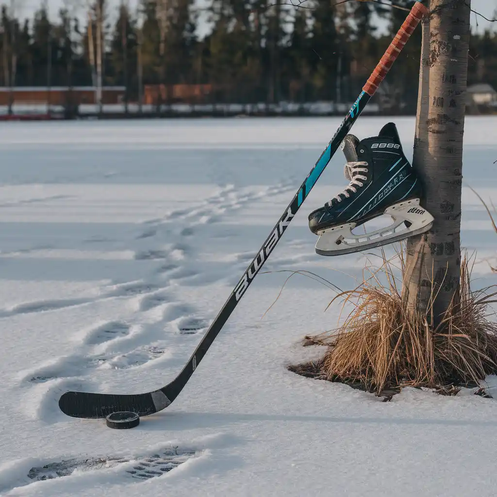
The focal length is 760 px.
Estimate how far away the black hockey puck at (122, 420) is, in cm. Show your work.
Endpoints: (105, 420), (139, 420)
Actual size ≈ 11.3 cm
Size in the image = 139 − 105 = 34 px
Distance = focal length × actual size / size in the image = 760 × 11.3 / 34 = 252.6 cm
